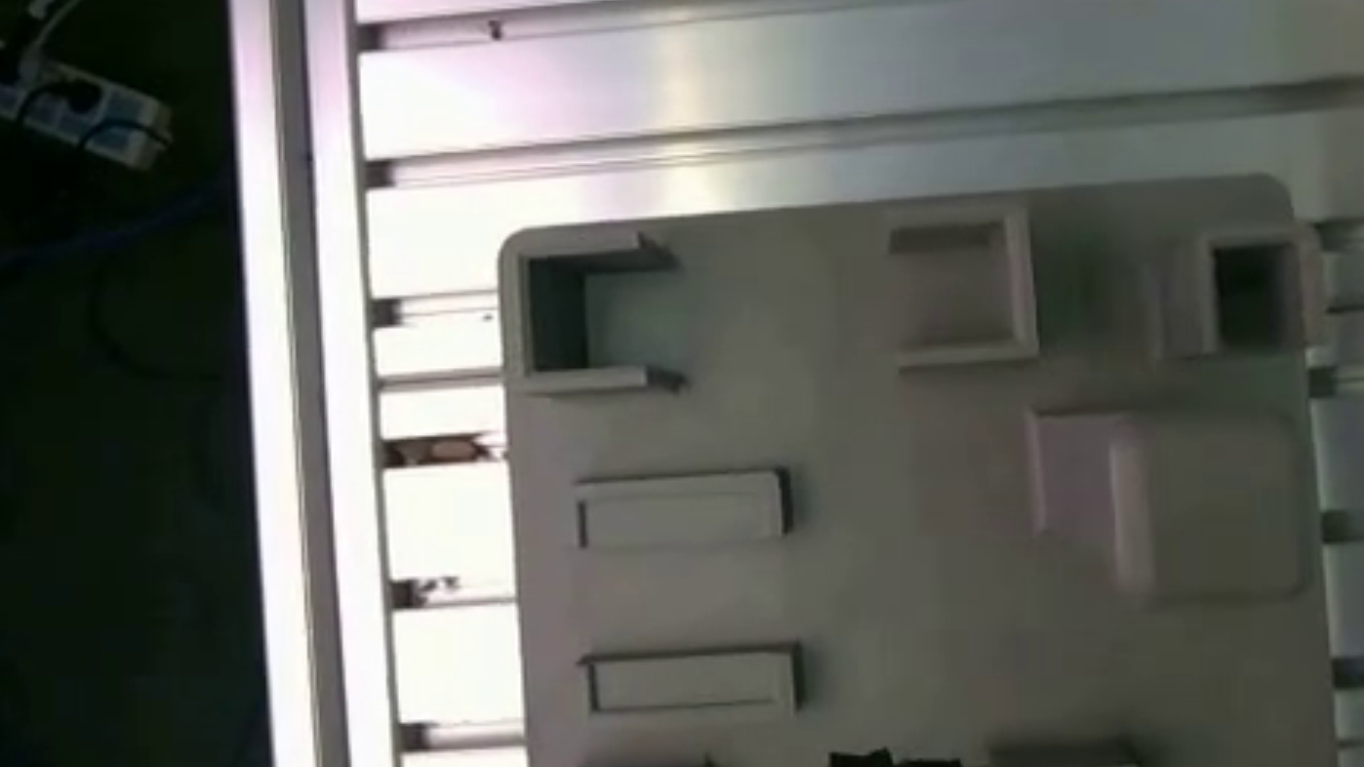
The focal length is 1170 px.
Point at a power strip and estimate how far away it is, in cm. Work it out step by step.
Position in the image: (54, 106)
Edges: (38, 135), (66, 64)
Size in pixels = √((66 - 38)² + (135 - 64)²) = 76 px
Actual size ≈ 7.7 cm
Depth = focal length × actual size / size in pixels = 1170 × 7.7 / 76 = 118.5 cm
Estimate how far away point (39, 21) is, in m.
1.189
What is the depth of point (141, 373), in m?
1.165
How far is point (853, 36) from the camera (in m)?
0.326
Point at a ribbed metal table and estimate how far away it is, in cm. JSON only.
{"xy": [920, 27], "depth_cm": 32.5}
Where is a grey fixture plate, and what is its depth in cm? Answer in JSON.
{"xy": [888, 557], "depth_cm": 31.2}
